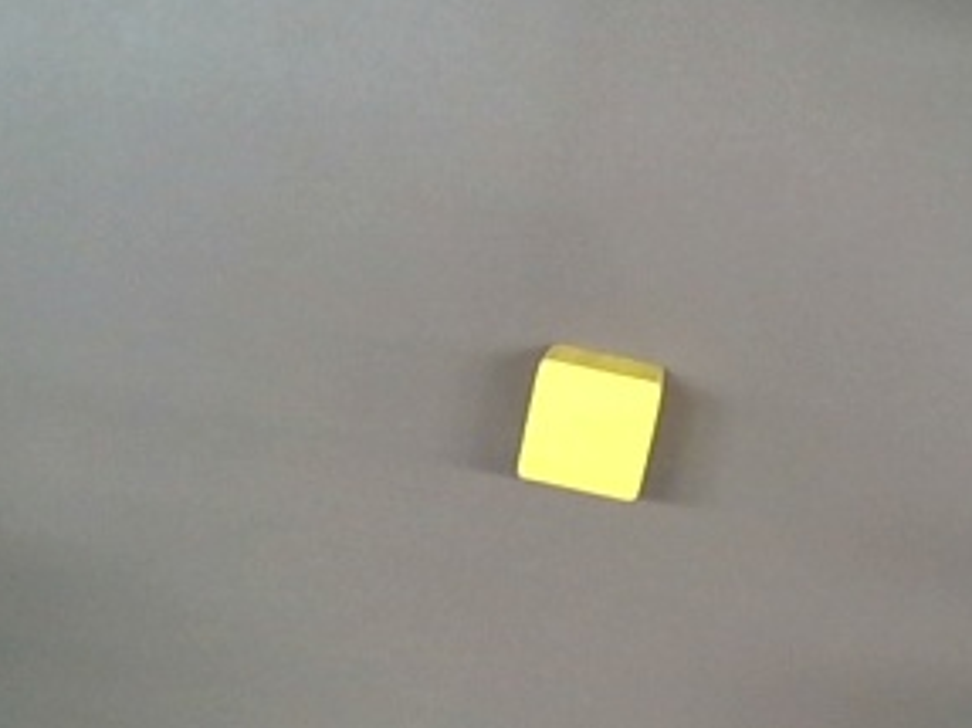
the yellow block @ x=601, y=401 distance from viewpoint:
20 inches
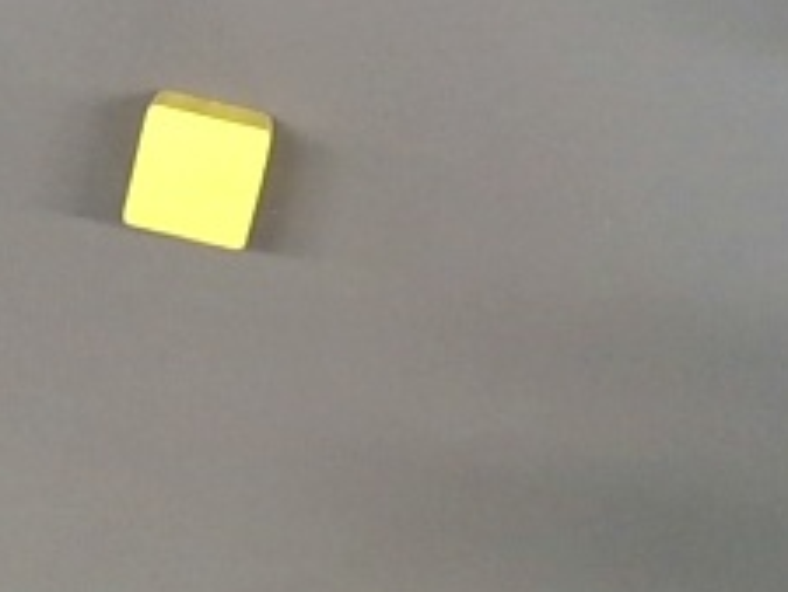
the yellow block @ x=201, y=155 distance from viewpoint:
21 inches
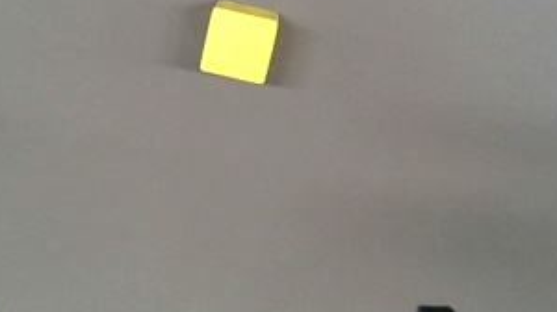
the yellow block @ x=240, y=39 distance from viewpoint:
21 inches
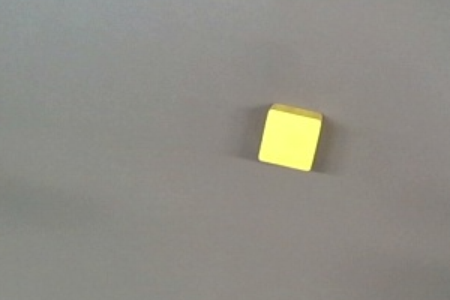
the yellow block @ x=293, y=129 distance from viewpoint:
21 inches
